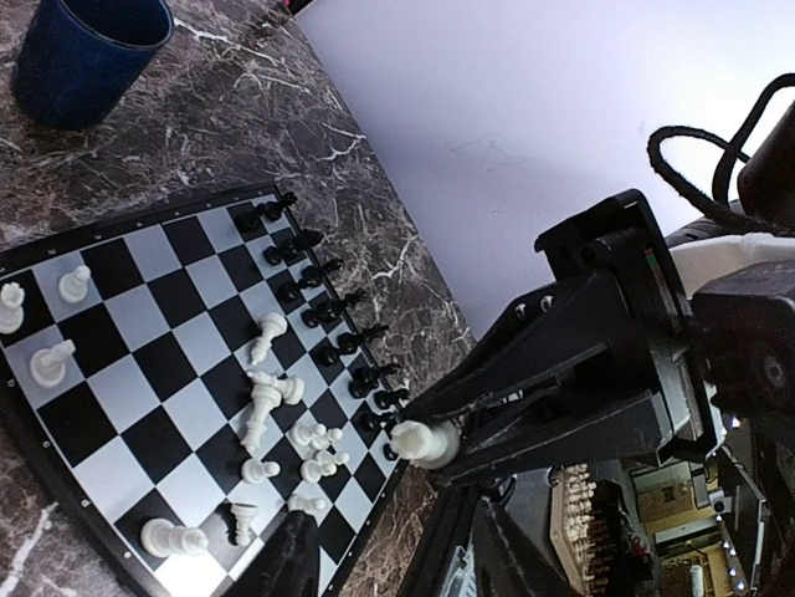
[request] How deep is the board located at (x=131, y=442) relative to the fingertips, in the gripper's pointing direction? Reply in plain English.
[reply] About 7.0 cm.
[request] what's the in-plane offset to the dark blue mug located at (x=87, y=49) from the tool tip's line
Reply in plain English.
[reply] 16.3 cm to the left and 14.4 cm up.
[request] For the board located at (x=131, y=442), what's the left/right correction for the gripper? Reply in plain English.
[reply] I'd say 13.0 cm to the left.
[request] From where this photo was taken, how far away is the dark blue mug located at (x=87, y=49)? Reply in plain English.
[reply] The depth is 16.1 cm.
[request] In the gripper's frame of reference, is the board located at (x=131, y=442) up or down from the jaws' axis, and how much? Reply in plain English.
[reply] Shift 4.9 cm down.
